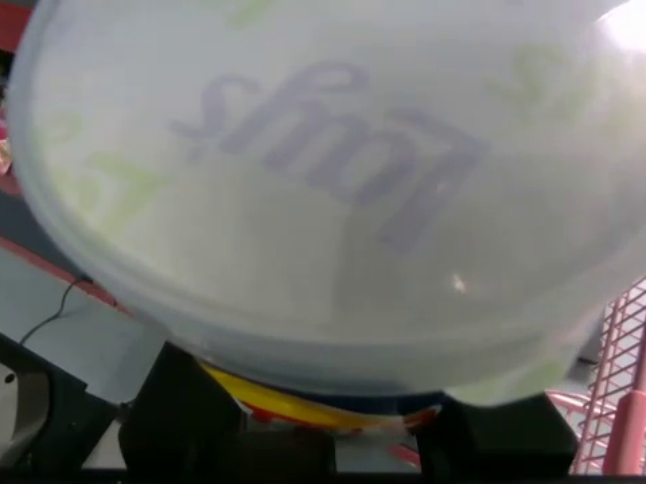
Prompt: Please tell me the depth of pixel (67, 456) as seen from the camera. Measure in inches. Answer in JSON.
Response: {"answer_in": 12.0}

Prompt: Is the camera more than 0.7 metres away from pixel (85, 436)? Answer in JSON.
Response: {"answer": false}

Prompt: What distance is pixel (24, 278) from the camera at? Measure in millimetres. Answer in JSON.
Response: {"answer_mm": 1207}

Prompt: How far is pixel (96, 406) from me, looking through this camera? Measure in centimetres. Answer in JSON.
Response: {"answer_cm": 32.2}

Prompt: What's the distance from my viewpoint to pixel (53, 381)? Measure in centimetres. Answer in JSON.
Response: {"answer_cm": 33.2}

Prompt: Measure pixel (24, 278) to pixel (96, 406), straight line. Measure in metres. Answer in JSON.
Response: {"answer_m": 1.127}

